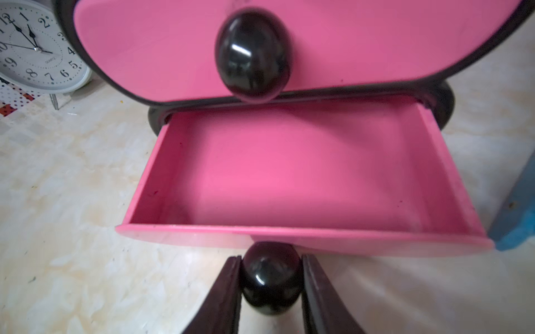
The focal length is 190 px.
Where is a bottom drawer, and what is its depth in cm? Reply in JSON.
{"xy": [337, 175], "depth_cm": 12.5}
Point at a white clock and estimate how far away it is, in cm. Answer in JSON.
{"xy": [64, 74], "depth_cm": 27.1}
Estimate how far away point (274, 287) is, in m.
0.078
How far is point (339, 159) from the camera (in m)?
0.129
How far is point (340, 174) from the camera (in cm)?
12.5
